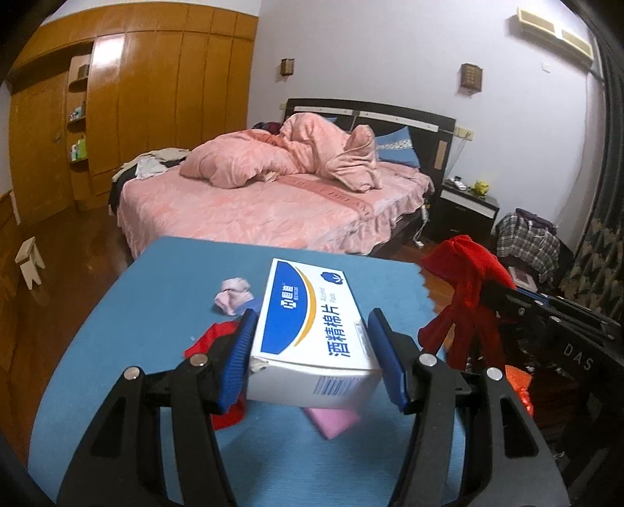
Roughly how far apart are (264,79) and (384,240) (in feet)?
9.941

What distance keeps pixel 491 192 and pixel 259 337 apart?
2.265m

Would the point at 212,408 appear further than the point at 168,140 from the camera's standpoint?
No

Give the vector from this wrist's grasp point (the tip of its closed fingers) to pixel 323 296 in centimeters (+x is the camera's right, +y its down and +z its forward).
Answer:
(0.5, -1.2, 0.2)

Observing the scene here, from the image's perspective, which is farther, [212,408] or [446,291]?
[446,291]

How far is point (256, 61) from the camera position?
258.9cm

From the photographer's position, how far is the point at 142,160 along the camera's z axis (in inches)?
45.83

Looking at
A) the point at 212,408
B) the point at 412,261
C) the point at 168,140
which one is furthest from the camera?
the point at 168,140

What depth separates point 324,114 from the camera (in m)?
2.300

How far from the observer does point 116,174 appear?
1085 mm

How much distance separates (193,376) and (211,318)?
0.283 m

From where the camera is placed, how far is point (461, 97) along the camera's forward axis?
1446 mm

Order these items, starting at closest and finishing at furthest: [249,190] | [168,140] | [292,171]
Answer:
[249,190] → [292,171] → [168,140]

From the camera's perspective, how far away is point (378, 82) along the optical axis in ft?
6.069

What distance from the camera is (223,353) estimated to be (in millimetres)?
77

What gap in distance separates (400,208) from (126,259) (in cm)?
185.1

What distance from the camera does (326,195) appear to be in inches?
38.86

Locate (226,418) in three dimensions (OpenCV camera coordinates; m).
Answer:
(-0.091, 0.167, 0.194)

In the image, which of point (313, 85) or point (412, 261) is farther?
point (313, 85)

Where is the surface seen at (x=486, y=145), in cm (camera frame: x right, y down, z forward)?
(147.9, -95.4, 149.5)

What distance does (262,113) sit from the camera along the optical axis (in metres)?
2.909

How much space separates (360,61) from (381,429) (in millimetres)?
2779

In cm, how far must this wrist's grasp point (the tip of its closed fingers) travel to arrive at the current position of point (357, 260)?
36.7

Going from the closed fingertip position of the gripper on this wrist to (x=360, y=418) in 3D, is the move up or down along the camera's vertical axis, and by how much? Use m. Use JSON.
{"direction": "down", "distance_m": 0.141}

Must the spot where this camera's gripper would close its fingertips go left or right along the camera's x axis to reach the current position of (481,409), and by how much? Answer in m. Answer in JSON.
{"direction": "right", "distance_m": 0.053}

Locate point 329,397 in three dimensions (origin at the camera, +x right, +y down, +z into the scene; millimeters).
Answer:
(6, 58, 87)

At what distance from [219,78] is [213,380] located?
3627mm
